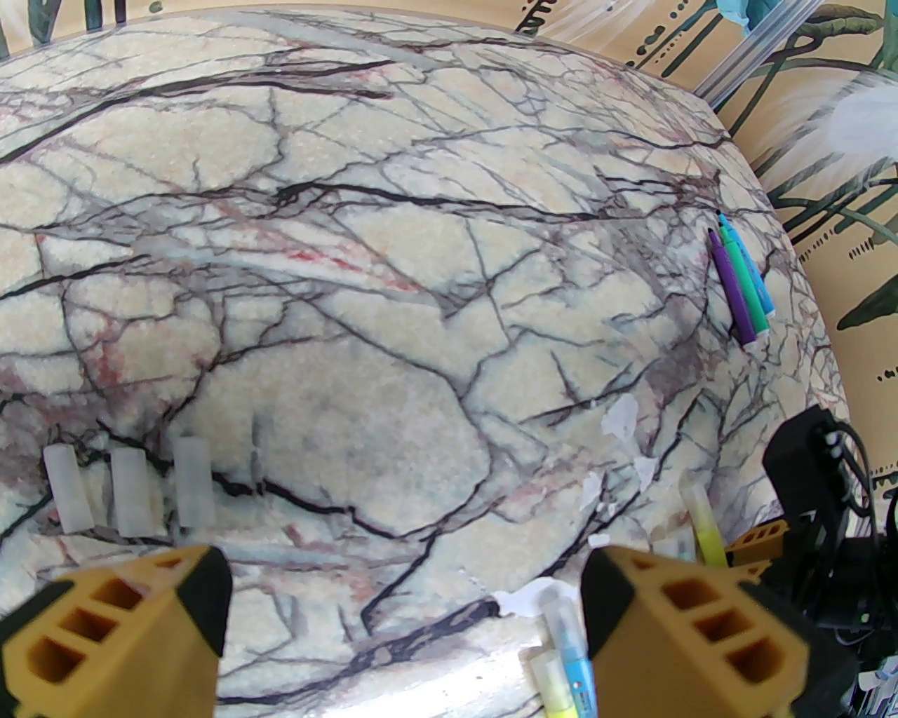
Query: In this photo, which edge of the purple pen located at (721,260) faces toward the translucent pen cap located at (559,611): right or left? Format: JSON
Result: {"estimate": "left"}
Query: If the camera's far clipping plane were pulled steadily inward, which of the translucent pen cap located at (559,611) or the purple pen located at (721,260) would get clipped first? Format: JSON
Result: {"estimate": "the purple pen"}
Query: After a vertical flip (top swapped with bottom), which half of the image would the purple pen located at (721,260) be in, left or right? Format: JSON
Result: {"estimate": "right"}
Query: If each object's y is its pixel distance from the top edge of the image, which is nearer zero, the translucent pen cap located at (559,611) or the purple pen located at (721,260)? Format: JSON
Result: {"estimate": "the purple pen"}
